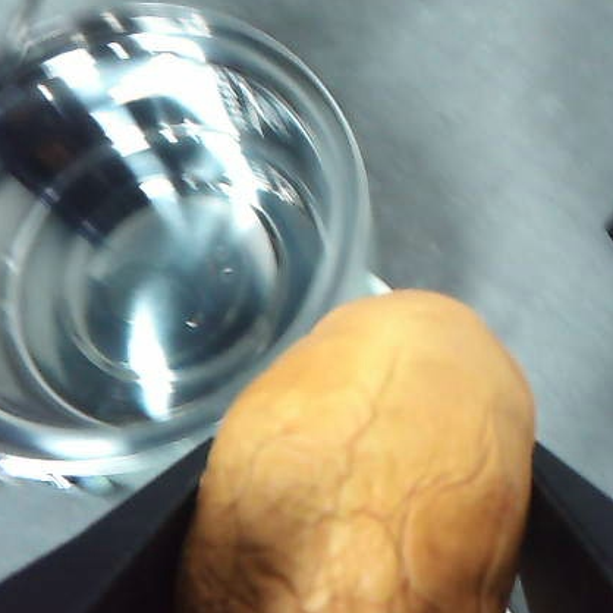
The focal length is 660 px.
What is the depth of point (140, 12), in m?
0.333
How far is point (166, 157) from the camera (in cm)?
40.4
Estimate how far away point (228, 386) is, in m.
0.290
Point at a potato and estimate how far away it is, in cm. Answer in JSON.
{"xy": [370, 483], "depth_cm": 8.5}
